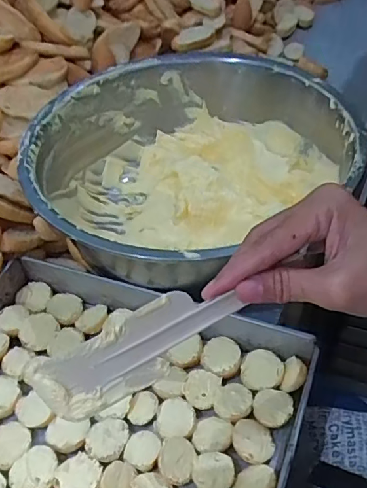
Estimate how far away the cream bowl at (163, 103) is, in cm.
60.3
